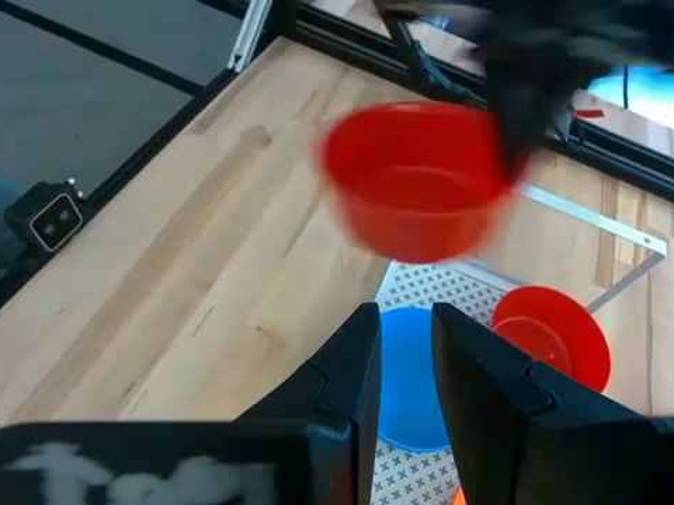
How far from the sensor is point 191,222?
48.0 cm

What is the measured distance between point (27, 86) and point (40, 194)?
64.17 inches

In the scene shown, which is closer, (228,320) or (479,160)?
(479,160)

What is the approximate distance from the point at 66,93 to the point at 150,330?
165.0 centimetres

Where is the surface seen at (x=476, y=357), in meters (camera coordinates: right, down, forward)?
(0.023, 0.017, 0.075)

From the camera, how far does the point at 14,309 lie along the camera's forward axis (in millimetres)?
407

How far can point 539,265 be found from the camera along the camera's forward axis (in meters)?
0.514

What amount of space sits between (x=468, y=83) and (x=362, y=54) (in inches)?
6.29

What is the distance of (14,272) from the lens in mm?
419

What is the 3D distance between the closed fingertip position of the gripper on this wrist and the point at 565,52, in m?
0.189

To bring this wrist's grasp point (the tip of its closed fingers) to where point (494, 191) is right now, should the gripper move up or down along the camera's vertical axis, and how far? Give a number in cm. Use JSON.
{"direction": "up", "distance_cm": 5.4}

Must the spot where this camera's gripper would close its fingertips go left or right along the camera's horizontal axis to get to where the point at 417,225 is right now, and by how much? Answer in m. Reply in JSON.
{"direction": "right", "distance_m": 0.021}

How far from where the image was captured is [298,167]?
543 millimetres

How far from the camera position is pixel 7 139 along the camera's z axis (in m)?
1.555

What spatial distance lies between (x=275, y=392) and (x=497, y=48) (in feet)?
0.706

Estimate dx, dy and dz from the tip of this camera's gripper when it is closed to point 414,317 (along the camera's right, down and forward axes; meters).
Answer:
(0.051, 0.040, 0.295)

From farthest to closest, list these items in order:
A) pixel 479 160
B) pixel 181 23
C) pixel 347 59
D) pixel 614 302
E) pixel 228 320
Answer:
pixel 181 23 → pixel 347 59 → pixel 614 302 → pixel 228 320 → pixel 479 160

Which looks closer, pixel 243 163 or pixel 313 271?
pixel 313 271

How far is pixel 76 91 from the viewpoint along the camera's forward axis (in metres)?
1.716

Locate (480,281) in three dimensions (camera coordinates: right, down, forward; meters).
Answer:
(0.157, 0.031, 0.489)

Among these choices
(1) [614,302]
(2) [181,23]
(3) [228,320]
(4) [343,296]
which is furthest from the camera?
(2) [181,23]

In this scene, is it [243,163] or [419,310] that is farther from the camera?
[243,163]

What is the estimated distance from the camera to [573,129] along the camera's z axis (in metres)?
0.632

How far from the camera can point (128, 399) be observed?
380mm

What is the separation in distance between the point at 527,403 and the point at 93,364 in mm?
407

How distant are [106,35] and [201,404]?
2009 mm

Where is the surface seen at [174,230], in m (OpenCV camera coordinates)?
(-0.161, -0.022, 0.472)
